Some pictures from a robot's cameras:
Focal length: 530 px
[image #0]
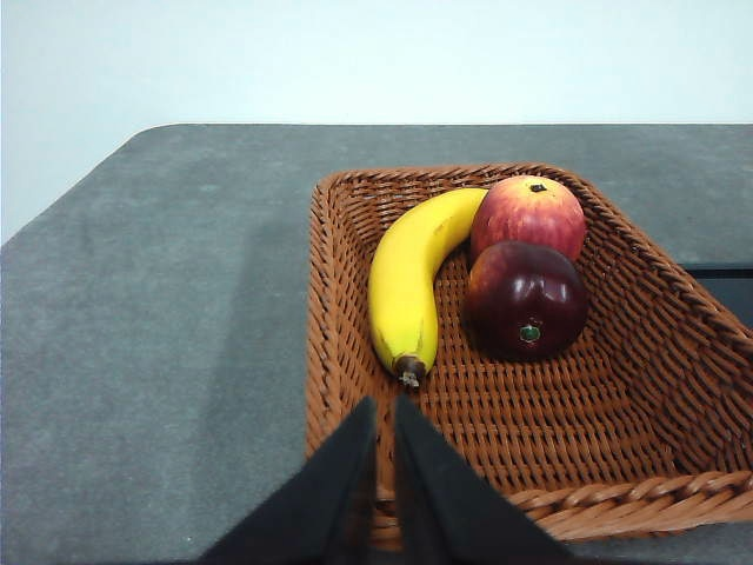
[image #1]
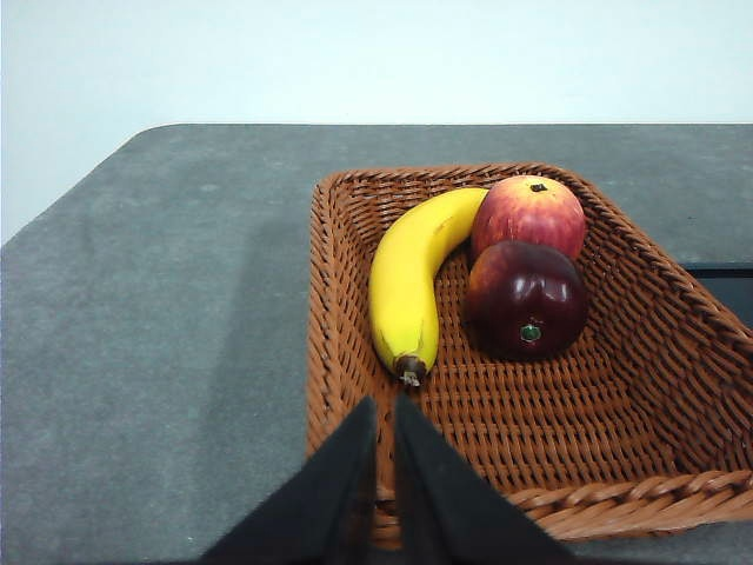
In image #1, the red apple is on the right.
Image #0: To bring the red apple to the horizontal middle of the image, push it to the left.
